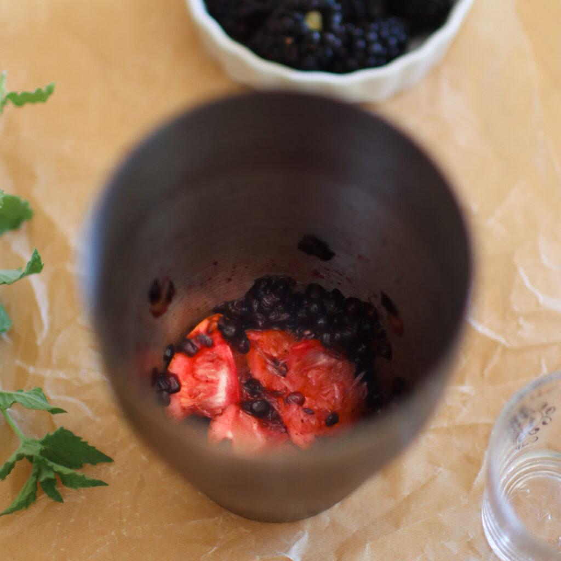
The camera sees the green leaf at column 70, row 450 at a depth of 30.7 cm.
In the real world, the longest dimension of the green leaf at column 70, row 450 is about 2.3 cm.
